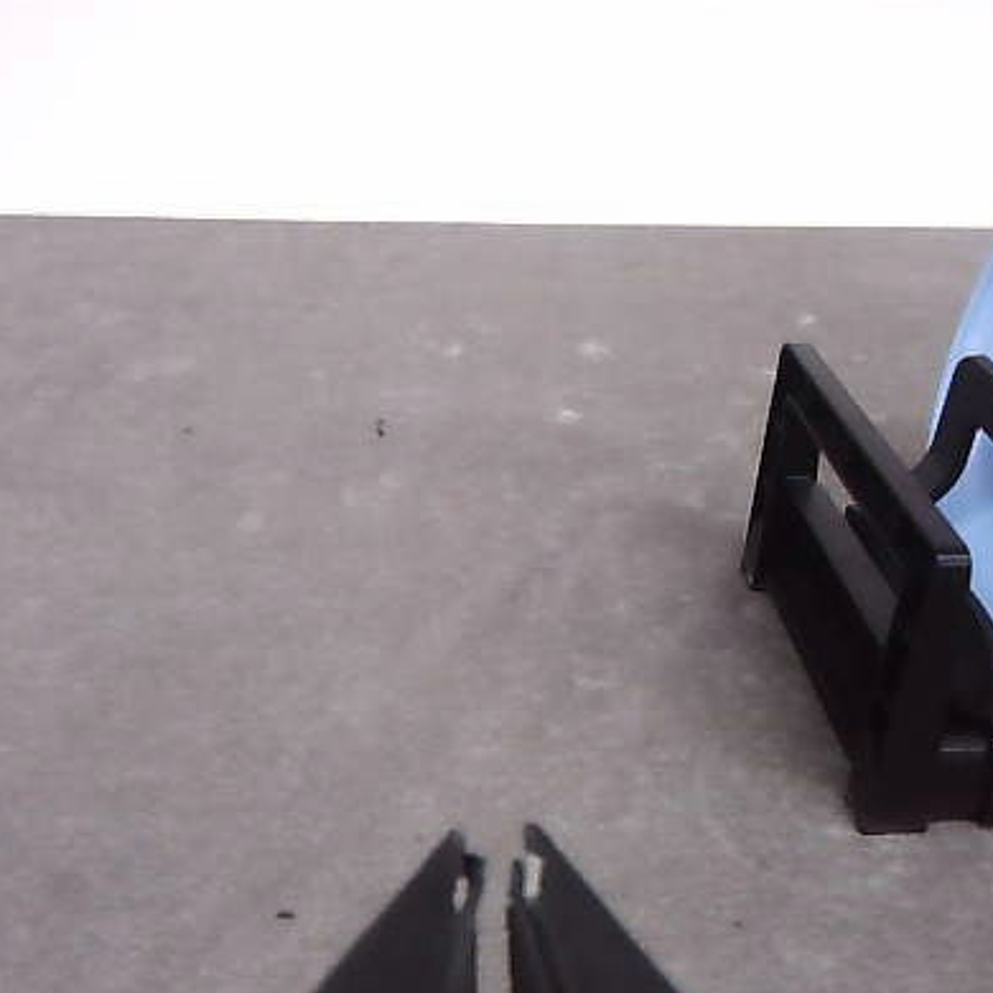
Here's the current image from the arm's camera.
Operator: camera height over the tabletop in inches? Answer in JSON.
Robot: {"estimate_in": 8.0}
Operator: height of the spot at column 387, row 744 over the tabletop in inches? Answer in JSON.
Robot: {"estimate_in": 0.0}
